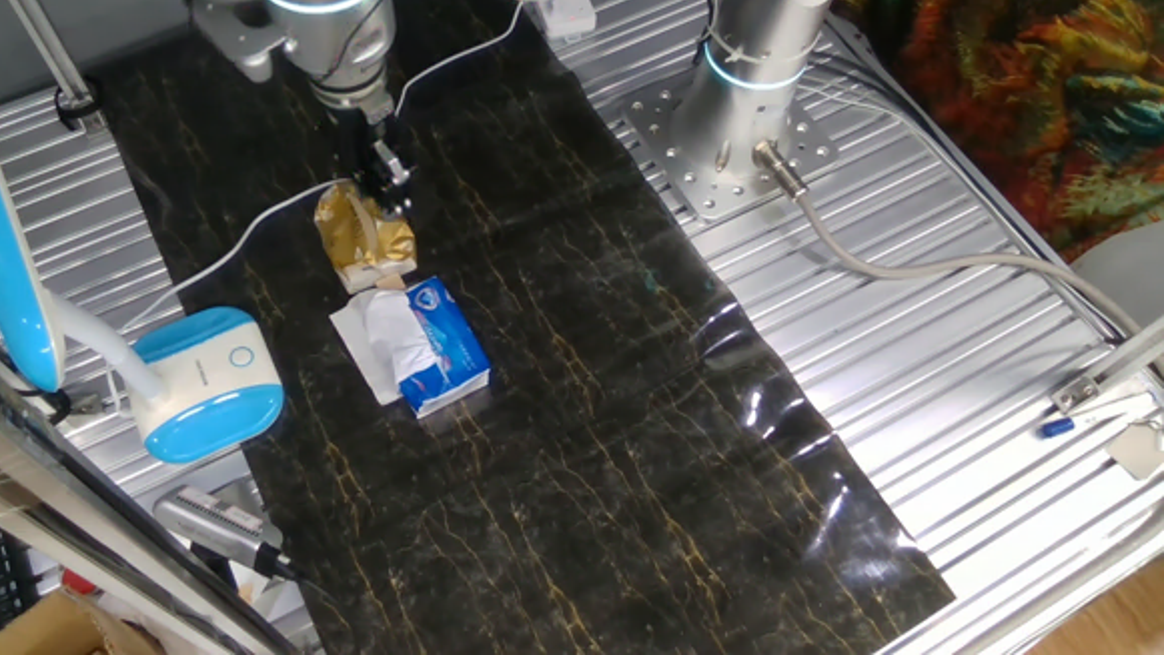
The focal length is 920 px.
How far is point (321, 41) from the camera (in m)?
0.719
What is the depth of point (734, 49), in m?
1.061
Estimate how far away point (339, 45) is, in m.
0.725
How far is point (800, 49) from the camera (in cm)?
104.7
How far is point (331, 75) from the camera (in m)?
0.753
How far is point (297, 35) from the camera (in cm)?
71.9
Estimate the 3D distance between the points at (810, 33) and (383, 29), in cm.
52.4
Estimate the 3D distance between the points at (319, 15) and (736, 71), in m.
0.556
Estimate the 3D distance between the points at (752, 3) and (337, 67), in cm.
49.0
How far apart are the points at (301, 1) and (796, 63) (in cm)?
61.7
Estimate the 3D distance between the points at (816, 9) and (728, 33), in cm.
10.1
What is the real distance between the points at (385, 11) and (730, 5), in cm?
45.9
